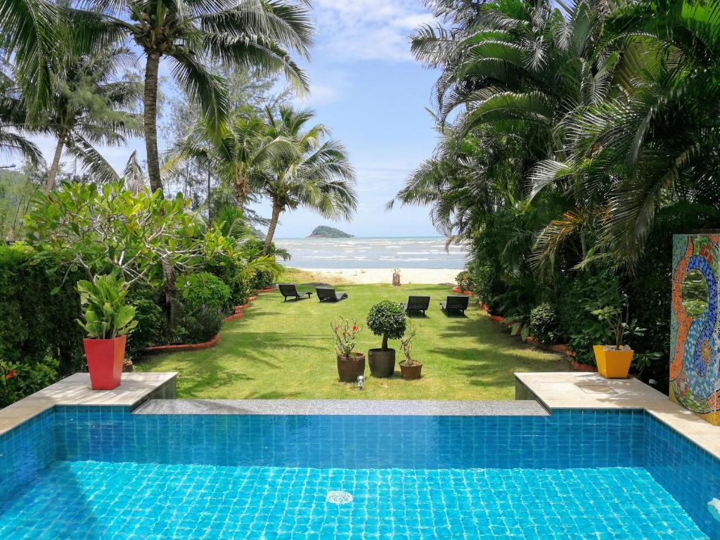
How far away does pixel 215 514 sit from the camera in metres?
4.77

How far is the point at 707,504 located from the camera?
4402mm

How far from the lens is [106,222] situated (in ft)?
23.9

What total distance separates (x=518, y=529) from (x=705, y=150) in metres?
4.71

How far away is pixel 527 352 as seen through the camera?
10867 mm

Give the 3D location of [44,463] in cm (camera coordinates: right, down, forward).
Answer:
(-337, 207, 573)

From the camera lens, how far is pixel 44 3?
310 inches

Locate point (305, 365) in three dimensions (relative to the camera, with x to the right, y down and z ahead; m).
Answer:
(-1.00, 1.76, 9.84)

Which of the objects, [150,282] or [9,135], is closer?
[150,282]

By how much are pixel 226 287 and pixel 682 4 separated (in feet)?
37.4

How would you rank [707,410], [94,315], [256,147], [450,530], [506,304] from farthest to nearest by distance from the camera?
[256,147]
[506,304]
[94,315]
[707,410]
[450,530]

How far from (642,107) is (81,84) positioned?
23700 millimetres

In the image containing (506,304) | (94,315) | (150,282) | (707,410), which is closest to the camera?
(707,410)

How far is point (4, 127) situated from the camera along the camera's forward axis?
81.8 feet

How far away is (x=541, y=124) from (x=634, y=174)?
18.7ft

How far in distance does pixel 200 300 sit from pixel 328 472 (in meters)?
8.10

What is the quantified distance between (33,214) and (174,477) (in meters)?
3.69

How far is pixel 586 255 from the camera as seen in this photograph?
30.3 feet

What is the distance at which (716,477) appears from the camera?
4.41m

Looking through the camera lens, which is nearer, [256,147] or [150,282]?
[150,282]

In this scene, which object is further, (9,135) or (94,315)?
(9,135)

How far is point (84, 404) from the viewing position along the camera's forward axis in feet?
19.7

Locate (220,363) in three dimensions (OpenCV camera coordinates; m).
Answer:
(-2.61, 1.75, 10.02)
